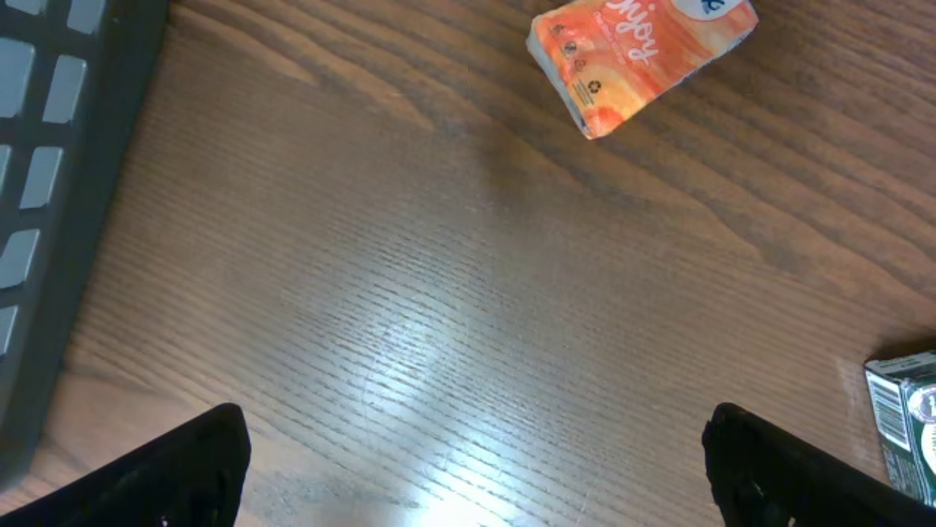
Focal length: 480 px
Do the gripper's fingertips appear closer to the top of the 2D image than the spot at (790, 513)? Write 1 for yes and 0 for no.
1.

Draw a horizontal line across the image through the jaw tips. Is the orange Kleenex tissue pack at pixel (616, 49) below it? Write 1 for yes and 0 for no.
0.

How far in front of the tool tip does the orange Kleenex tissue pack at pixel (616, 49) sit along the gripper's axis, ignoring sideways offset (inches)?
4.9 inches from the fingertips.

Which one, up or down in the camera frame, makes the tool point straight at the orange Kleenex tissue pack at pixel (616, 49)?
Move the hand up.

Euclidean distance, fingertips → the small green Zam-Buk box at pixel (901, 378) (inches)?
The gap is 8.5 inches.

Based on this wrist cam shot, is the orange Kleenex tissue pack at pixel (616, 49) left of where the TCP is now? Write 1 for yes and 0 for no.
0

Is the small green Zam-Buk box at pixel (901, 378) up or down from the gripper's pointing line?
The gripper should go down.

